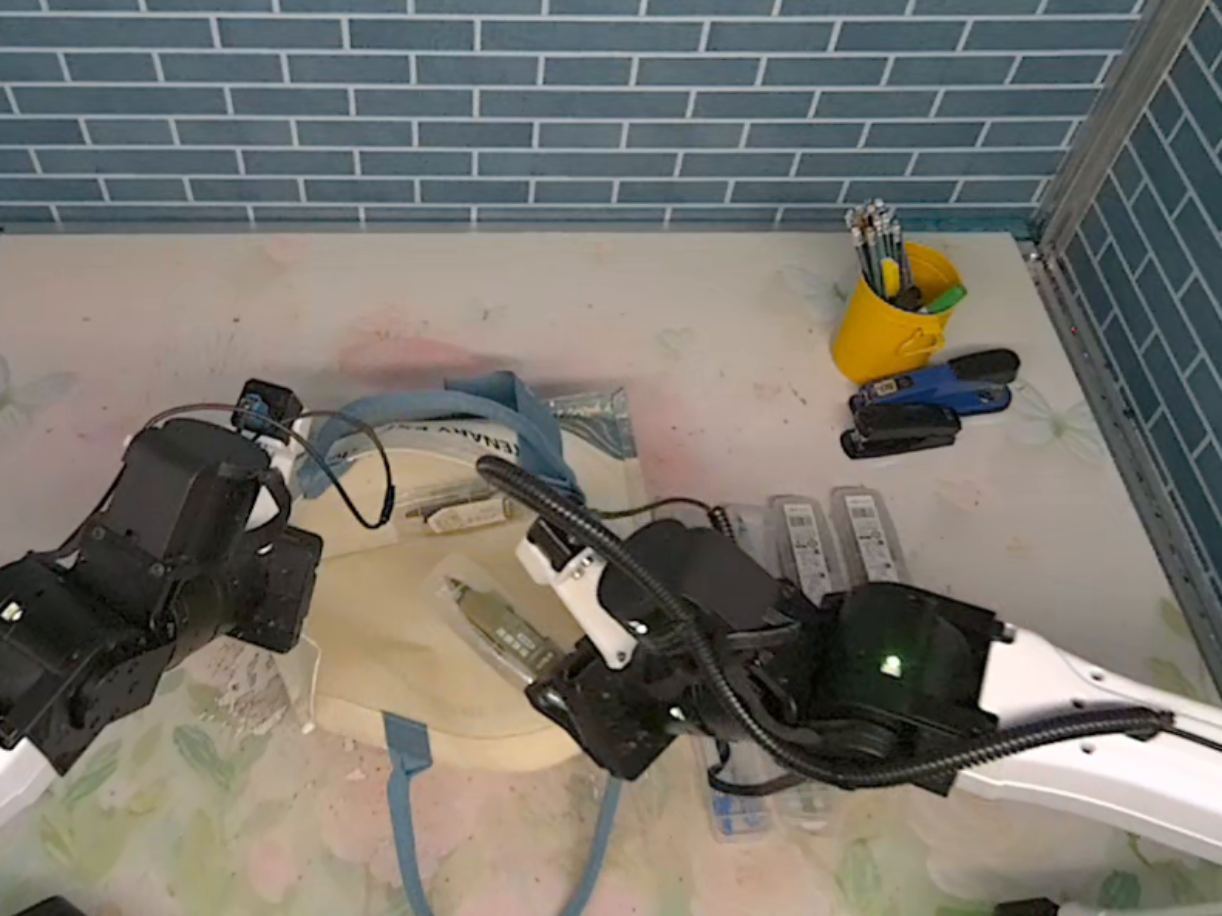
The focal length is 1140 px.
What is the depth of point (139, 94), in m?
1.14
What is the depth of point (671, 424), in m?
1.08
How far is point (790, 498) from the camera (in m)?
1.01
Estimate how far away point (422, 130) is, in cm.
118.7
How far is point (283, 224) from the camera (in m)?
1.30
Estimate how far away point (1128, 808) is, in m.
0.47
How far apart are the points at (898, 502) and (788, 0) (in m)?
0.47
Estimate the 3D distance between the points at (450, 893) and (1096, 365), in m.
0.85
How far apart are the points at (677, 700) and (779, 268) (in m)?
0.72
